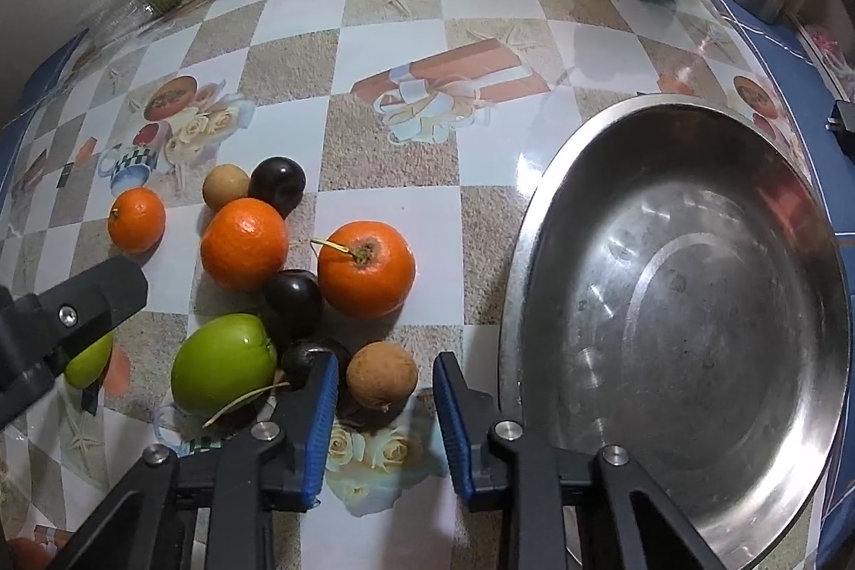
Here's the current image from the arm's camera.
Query: For a person facing the camera, which one is on their right, the green apple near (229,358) or the small brown fruit near (381,371)?
Result: the green apple
Query: To slide the small brown fruit near (381,371) until it touches the green apple, which way, left or right, must the small brown fruit near (381,371) be pushed as seen in the image?
Result: left
Query: Turn this picture through a half turn: is the steel bowl near (675,315) then on the right or left of it?
Result: left
Query: Suppose a half-photo thumbnail must exclude the part of the steel bowl near (675,315). Which half, right or left, should it show?
Result: left
